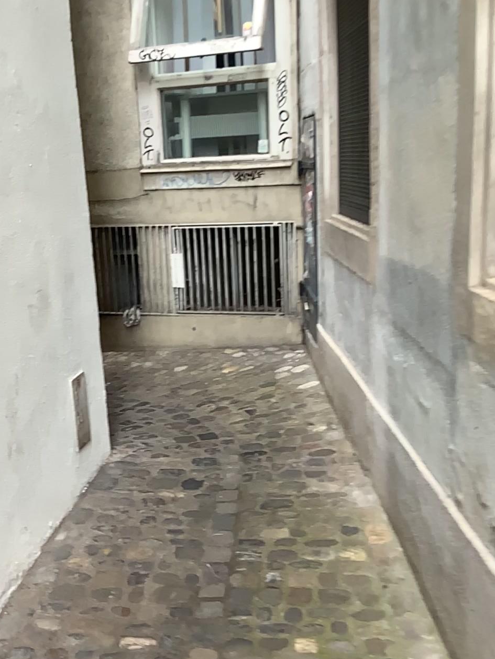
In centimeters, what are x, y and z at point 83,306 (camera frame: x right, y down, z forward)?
(-68, -9, 345)

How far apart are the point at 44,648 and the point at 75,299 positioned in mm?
1430

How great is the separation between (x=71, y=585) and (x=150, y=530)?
1.41 ft

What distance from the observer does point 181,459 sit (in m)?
3.68

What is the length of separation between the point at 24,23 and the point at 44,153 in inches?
17.4

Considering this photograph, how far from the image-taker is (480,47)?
1.93m

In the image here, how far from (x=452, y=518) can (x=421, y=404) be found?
0.40 meters

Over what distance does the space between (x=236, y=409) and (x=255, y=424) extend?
10.5 inches

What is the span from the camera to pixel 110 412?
4.34 metres

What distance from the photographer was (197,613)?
2.56m

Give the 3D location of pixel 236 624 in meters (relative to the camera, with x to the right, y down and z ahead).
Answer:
(-0.03, 0.89, 2.49)

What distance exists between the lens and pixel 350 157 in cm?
386

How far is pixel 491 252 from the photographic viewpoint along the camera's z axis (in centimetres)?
198

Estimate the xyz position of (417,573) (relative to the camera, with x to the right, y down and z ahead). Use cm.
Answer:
(53, 76, 262)

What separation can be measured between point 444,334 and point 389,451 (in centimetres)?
82

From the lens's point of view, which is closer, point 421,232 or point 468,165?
point 468,165

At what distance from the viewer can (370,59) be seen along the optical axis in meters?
2.97

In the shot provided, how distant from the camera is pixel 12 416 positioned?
2.71 m

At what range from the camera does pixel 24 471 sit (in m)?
2.80
